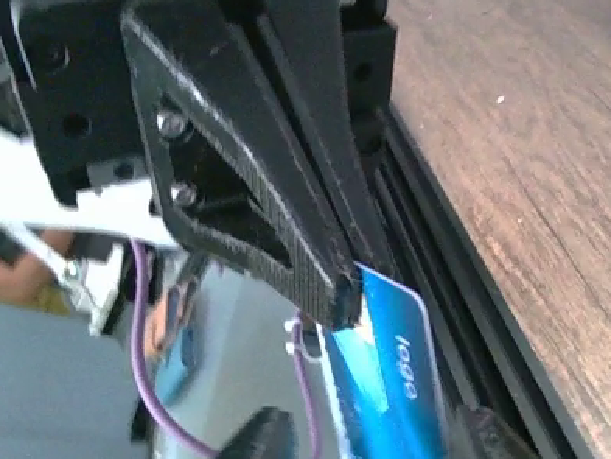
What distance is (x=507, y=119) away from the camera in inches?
13.92

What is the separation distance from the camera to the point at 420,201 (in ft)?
1.365

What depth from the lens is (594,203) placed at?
0.276 metres

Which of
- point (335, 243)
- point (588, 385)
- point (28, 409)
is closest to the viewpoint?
point (335, 243)

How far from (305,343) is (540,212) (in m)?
0.250

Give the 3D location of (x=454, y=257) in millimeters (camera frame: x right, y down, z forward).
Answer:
(92, 17, 365)

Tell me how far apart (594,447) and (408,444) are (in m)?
0.170

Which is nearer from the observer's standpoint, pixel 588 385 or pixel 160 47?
pixel 160 47

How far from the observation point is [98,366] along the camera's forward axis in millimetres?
3479

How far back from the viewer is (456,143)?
15.54 inches

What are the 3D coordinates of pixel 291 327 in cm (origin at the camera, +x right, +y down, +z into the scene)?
(-1.1, 8.4, 52.3)

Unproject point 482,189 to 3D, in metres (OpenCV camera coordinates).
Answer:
(0.107, -0.024, 0.357)

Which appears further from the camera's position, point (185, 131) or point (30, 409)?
point (30, 409)

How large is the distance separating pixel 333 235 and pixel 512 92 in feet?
0.929

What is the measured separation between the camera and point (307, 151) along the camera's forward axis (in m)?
0.124

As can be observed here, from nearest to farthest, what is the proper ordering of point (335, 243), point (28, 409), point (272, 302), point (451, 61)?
point (335, 243), point (451, 61), point (272, 302), point (28, 409)

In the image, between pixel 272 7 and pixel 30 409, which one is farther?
pixel 30 409

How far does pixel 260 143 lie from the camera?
0.119 m

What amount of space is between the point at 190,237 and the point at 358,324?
62 millimetres

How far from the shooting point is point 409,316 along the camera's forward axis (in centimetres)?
11.5

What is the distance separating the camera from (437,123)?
1.391ft

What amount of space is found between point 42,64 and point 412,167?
32.7 cm

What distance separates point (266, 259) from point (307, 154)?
2.5 centimetres
